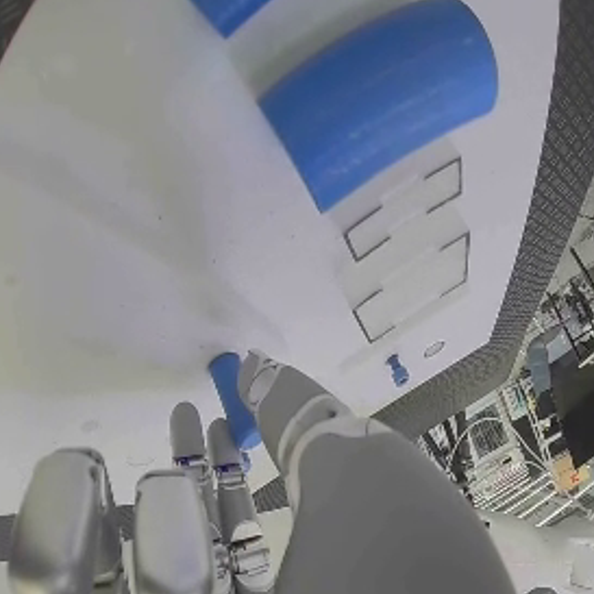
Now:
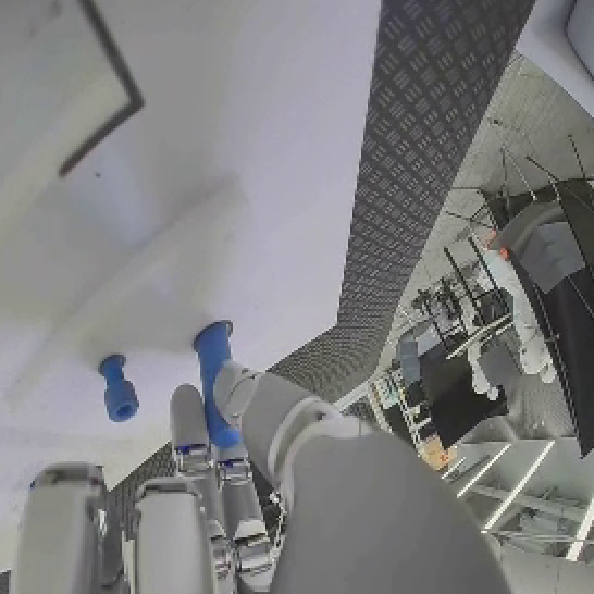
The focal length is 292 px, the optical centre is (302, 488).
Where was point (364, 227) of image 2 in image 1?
[510, 285]
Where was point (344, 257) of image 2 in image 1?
[499, 302]
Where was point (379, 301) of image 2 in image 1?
[517, 323]
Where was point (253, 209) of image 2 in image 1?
[465, 289]
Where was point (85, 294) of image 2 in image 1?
[400, 321]
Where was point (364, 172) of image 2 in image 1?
[512, 263]
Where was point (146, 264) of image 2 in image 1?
[423, 311]
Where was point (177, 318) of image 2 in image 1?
[422, 336]
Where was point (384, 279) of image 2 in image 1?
[520, 310]
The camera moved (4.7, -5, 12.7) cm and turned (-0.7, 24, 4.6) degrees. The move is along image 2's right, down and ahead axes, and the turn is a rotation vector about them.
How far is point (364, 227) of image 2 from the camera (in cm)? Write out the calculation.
Match in image 1: (510, 285)
Lens distortion: too large to triangulate
Depth by eye ≈ 13.3 cm
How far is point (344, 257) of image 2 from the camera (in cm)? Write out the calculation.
Match in image 1: (499, 302)
Lens distortion: too large to triangulate
Depth by eye ≈ 14.8 cm
